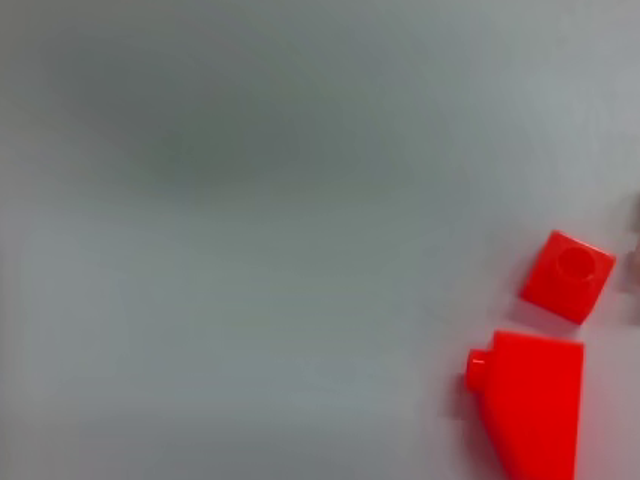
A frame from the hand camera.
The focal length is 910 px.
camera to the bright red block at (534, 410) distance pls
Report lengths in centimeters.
Around 19.3 centimeters.

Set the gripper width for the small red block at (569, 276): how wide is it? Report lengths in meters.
Best guess: 0.016 meters.

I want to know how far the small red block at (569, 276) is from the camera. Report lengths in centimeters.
About 20.6 centimeters from the camera.

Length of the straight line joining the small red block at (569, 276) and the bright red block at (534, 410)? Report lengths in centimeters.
It's about 3.3 centimeters.

